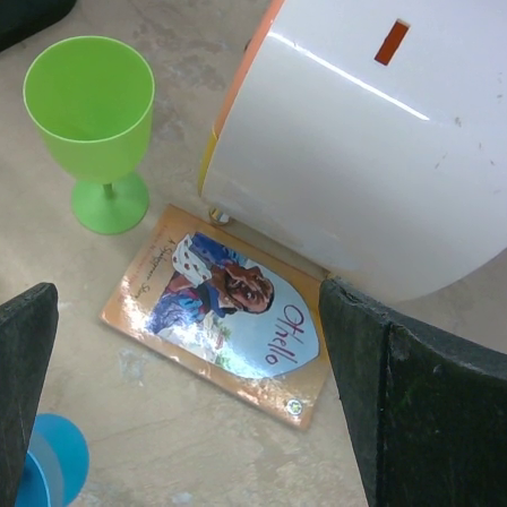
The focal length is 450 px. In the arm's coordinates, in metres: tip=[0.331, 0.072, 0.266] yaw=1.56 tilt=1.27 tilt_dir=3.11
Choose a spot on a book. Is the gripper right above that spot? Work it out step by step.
Book: pixel (211, 302)
Going straight down, the gripper lands at: (163, 365)
Error right in the picture ~ 0.041 m
Error up in the picture ~ 0.055 m
Picture right, in the arm's axes = (cos(yaw), sin(yaw)) = (cos(1.56), sin(1.56)) = (0.011, 1.000)
Picture up, in the arm's axes = (-sin(yaw), cos(yaw)) = (-1.000, 0.011)
Move = error right * picture right + error up * picture up = 0.041 * (0.011, 1.000) + 0.055 * (-1.000, 0.011) = (-0.055, 0.042) m
Goal = tip + move = (0.331, 0.072) + (-0.055, 0.042) = (0.276, 0.114) m
Distance to move = sqrt((-0.055)**2 + 0.042**2) = 0.069 m
Lined up (within 0.02 m)? 0.069 >= 0.02, so no
